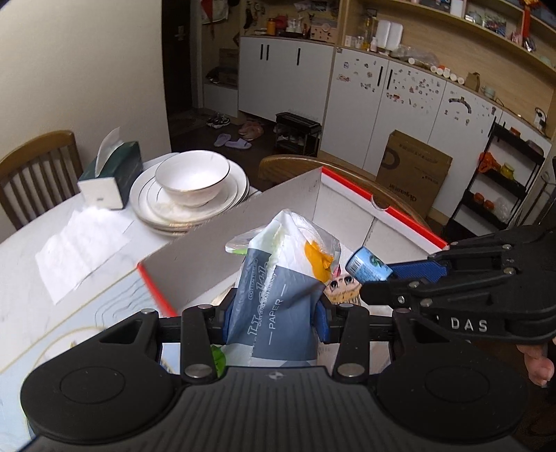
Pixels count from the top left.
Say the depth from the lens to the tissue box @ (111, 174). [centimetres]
38.1 centimetres
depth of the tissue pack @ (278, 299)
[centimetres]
11.0 centimetres
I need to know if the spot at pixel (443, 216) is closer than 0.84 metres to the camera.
no
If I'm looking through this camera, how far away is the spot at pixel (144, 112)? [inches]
41.2 inches
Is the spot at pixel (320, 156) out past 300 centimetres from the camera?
no
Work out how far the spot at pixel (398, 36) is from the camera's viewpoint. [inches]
52.5 inches
